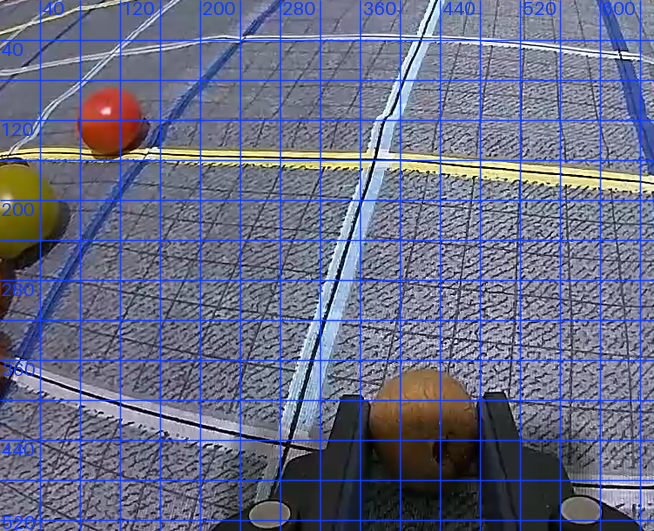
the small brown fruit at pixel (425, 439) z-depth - 10.2 cm
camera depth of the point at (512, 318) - 14.1 cm
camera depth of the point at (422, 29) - 26.5 cm
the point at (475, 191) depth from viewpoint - 17.6 cm
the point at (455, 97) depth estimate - 21.6 cm
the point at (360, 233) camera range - 17.2 cm
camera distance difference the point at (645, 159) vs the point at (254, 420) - 3.8 cm
